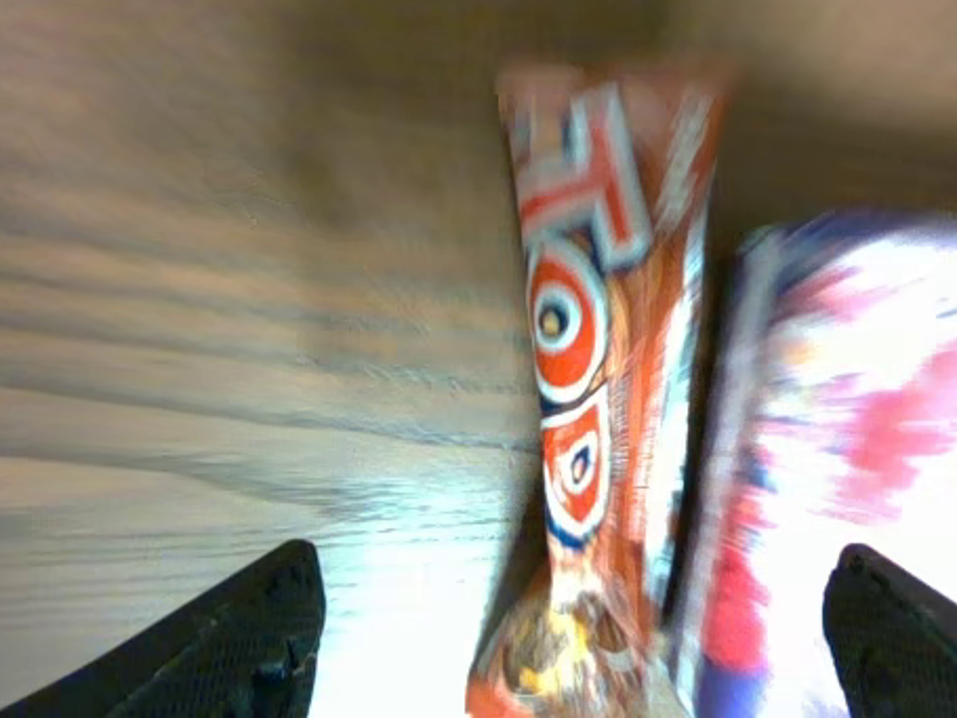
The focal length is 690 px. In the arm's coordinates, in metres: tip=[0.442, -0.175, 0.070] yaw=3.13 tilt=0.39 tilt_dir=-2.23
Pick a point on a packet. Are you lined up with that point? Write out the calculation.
Packet: at (611, 129)
Where the gripper would land: (491, 433)
Gap right in the image ~ 0.017 m
Gap up in the image ~ 0.067 m
Image right, in the arm's axes = (cos(yaw), sin(yaw)) = (cos(3.13), sin(3.13)) = (-1.000, 0.012)
Image up, in the arm's axes = (-sin(yaw), cos(yaw)) = (-0.012, -1.000)
Move = gap right * image right + gap up * image up = 0.017 * (-1.000, 0.012) + 0.067 * (-0.012, -1.000) = (-0.018, -0.067) m
New position = tip + move = (0.442, -0.175) + (-0.018, -0.067) = (0.424, -0.242) m
Distance to move = sqrt((-0.018)**2 + (-0.067)**2) = 0.069 m
Lined up (within 0.02 m)? 0.069 >= 0.02, so no
